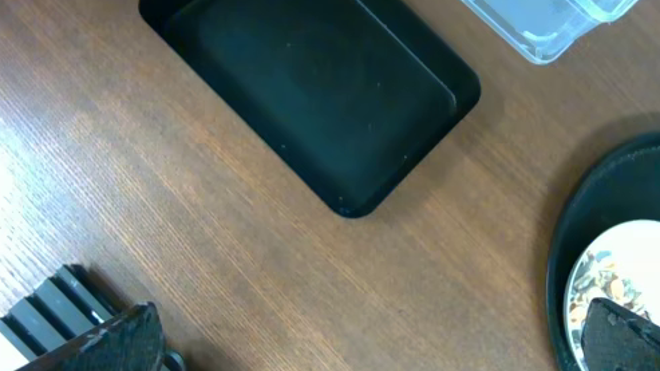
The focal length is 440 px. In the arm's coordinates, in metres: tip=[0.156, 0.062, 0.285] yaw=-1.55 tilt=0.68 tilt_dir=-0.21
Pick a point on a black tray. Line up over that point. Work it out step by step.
Black tray: pixel (344, 82)
Spot straight below the gripper: (311, 275)
Gap right in the image ≈ 0.025 m
Gap up in the image ≈ 0.185 m
Image right, in the arm's axes = (cos(yaw), sin(yaw)) = (cos(-1.55), sin(-1.55)) = (0.021, -1.000)
Image up, in the arm's axes = (-sin(yaw), cos(yaw)) = (1.000, 0.021)
Move = gap right × image right + gap up × image up = 0.025 × (0.021, -1.000) + 0.185 × (1.000, 0.021) = (0.186, -0.021) m
New position = tip + move = (0.156, 0.062) + (0.186, -0.021) = (0.342, 0.041) m
Length of the move = √(0.186² + (-0.021)²) = 0.187 m
Lined up before the move (within 0.02 m)? 0.187 ≥ 0.02, so no
